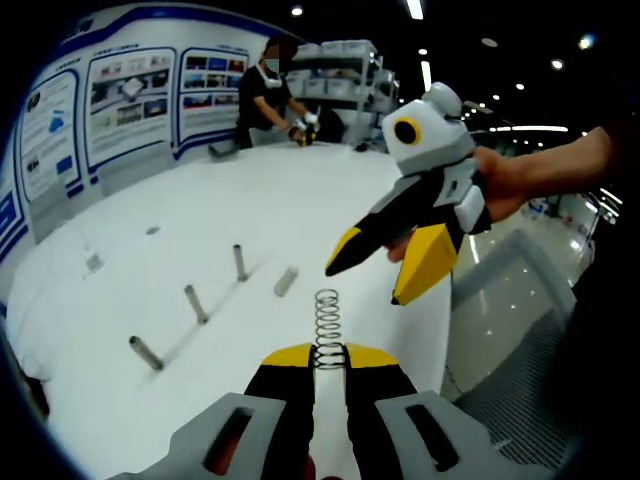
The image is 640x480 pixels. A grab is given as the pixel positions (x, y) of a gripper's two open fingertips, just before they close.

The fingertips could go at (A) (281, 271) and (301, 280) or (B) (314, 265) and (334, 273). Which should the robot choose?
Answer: A

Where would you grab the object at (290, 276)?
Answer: [[276, 278], [296, 285]]

